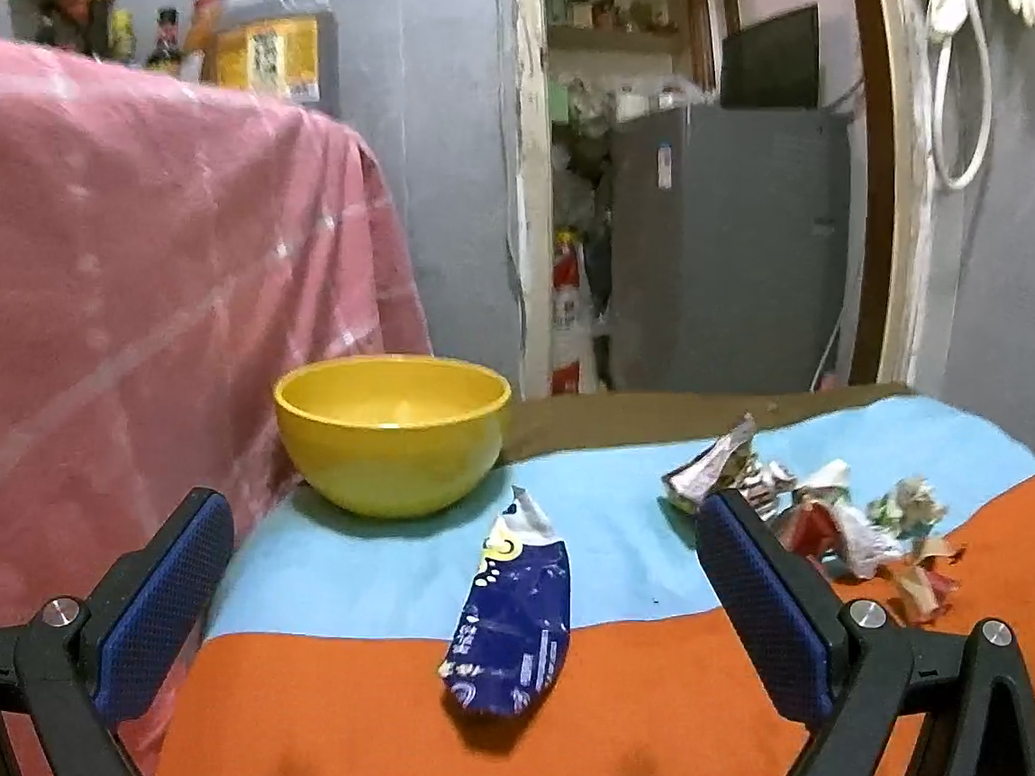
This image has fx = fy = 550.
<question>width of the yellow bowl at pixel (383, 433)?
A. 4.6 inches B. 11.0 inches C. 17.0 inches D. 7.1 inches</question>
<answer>A. 4.6 inches</answer>
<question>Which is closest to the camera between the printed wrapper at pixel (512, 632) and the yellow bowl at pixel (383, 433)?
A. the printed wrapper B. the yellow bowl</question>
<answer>A. the printed wrapper</answer>
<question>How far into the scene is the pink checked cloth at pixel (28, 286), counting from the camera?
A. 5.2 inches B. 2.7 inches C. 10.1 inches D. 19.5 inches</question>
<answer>A. 5.2 inches</answer>
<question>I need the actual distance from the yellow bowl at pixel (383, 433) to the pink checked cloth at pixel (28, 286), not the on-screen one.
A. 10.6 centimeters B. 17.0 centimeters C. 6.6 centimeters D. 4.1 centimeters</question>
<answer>B. 17.0 centimeters</answer>
